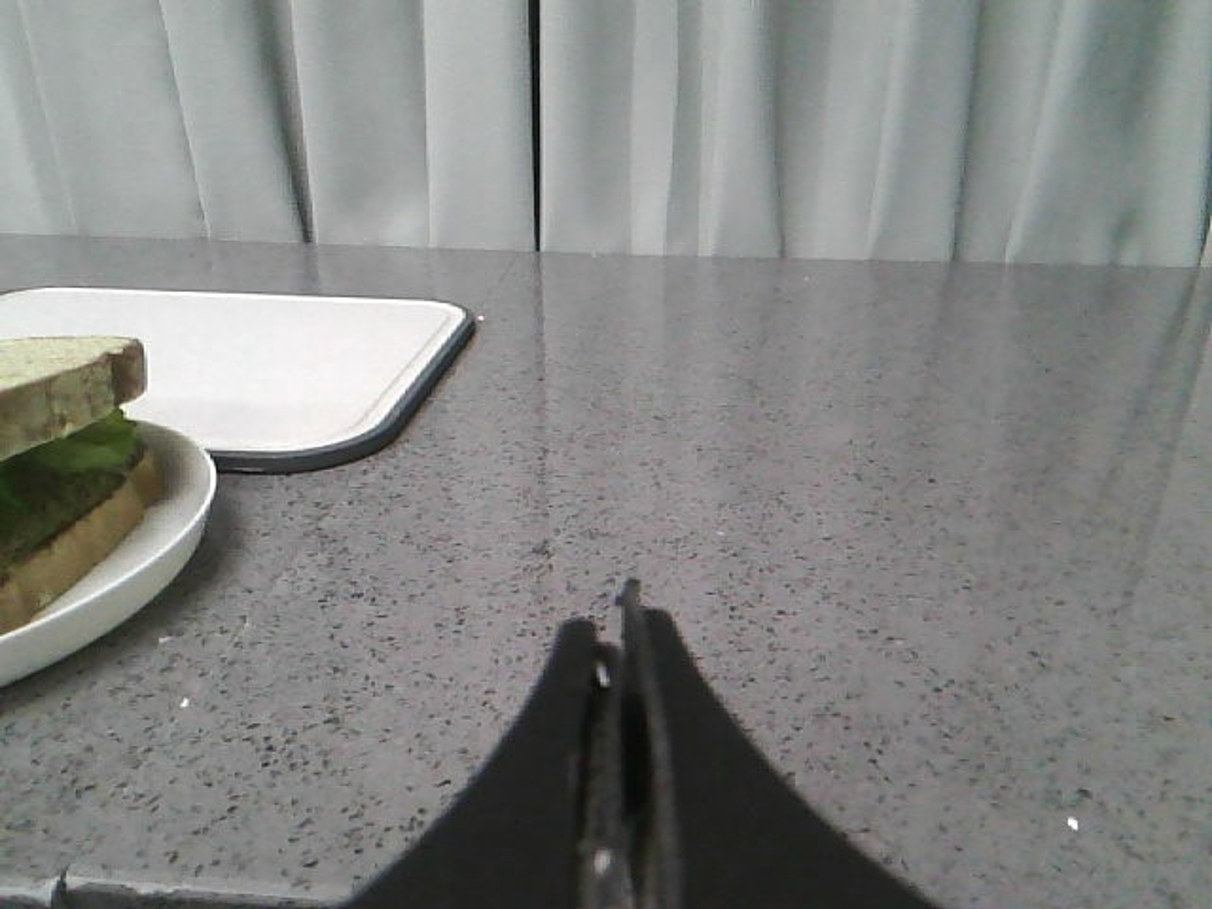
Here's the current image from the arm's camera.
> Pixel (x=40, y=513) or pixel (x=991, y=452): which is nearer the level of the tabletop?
pixel (x=991, y=452)
